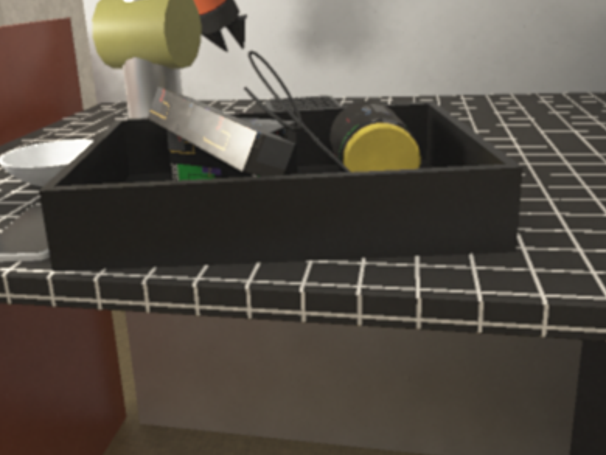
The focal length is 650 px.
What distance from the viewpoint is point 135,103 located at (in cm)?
87.6

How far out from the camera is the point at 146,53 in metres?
0.837

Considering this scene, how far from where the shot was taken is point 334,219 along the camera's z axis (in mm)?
555

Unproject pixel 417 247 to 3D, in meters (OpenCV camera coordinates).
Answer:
(0.096, 0.016, 0.568)

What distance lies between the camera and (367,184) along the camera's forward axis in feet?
1.788

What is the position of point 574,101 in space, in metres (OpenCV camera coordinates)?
(0.463, -0.218, 1.163)

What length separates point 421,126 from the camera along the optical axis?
827 mm

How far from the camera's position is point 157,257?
559 mm

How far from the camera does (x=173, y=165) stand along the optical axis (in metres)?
0.730

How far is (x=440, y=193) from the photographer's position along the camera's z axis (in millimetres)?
551
